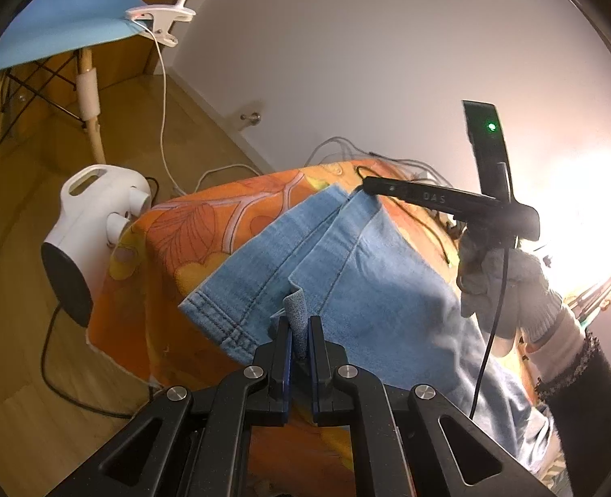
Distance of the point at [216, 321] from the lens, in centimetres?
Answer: 11.1 centimetres.
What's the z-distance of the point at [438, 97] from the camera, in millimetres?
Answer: 461 millimetres.
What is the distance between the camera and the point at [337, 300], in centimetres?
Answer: 15.6 centimetres.
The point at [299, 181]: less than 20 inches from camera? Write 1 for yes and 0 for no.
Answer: 1
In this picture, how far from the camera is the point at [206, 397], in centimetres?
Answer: 6.4 centimetres.
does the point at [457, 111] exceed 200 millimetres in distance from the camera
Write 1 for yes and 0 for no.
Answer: 1
